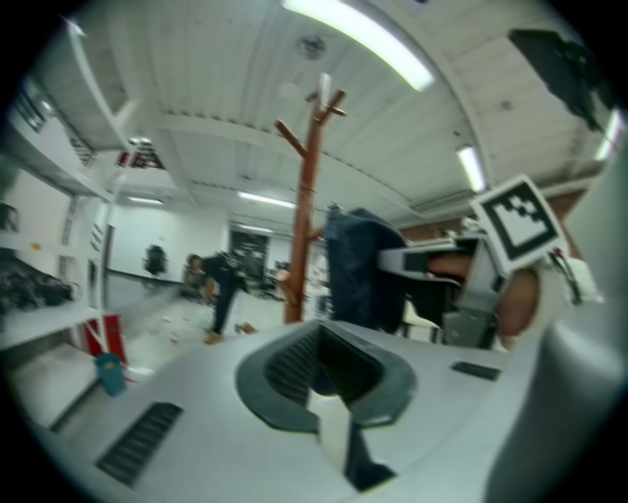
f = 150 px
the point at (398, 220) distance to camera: 3.97 m
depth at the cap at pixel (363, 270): 0.17 m
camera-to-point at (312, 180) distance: 0.25 m
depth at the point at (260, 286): 4.82 m
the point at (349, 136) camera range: 1.68 m
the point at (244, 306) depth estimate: 3.39 m
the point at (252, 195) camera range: 2.73 m
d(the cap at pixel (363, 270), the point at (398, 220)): 4.55 m
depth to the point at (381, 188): 2.67 m
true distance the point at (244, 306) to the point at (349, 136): 4.10 m
